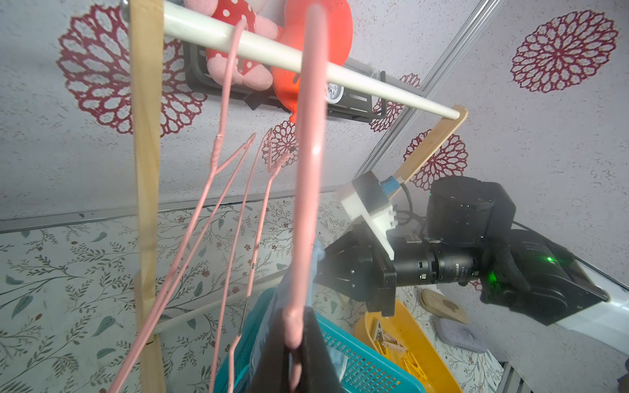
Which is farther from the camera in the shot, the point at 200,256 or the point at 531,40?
the point at 531,40

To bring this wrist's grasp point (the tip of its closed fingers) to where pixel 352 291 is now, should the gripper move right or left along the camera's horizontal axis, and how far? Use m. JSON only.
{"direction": "right", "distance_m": 0.061}

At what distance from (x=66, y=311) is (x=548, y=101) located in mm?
1114

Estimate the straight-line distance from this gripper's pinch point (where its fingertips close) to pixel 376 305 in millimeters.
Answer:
180

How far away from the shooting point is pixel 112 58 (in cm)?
32.2

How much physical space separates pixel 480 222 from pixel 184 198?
1.976ft

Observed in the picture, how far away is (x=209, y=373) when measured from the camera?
36.9 cm

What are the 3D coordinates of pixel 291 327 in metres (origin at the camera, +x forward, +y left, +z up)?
(0.069, 0.002, -0.039)

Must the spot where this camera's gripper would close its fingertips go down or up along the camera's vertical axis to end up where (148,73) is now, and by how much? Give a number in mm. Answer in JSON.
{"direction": "up", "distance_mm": 106}

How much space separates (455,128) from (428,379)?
529 mm

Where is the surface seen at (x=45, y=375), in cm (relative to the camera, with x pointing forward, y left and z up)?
(29.9, 34.7, -23.3)

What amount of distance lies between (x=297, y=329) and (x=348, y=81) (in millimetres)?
170

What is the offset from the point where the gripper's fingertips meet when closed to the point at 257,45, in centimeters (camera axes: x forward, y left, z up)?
(2.7, 2.3, 12.9)

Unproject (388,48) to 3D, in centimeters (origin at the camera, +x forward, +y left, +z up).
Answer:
(57.8, -23.6, 36.1)

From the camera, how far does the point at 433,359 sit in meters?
0.508

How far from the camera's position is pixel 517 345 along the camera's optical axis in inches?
25.56

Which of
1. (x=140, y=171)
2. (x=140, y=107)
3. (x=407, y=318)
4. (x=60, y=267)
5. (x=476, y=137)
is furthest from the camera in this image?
(x=476, y=137)

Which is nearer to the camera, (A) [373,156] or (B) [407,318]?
(B) [407,318]

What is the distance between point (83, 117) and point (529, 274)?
612mm

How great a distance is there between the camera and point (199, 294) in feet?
1.444

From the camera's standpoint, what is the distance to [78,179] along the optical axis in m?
0.416

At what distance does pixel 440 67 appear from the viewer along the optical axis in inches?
28.01

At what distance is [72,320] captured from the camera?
344 millimetres

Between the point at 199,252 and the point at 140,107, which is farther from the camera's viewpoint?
the point at 199,252

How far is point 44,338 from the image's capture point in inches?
12.61

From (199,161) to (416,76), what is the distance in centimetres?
71.6

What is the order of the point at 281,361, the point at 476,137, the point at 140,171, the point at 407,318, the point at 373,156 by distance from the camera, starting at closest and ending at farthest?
the point at 281,361, the point at 140,171, the point at 407,318, the point at 476,137, the point at 373,156
